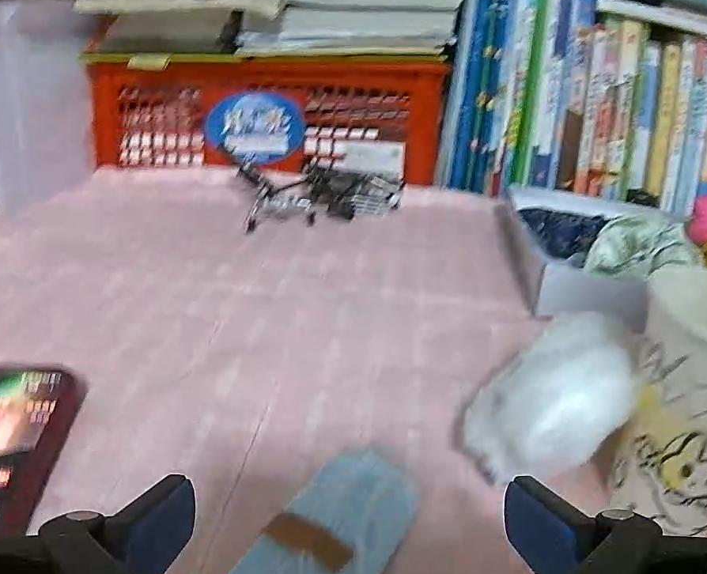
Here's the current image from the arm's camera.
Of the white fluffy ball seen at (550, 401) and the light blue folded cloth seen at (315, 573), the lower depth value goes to the light blue folded cloth.
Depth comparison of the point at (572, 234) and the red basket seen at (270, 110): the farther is the red basket seen at (270, 110).
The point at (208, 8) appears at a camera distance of 52.0cm.
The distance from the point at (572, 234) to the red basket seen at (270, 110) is 32.6cm.
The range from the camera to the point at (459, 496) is 21.2cm.
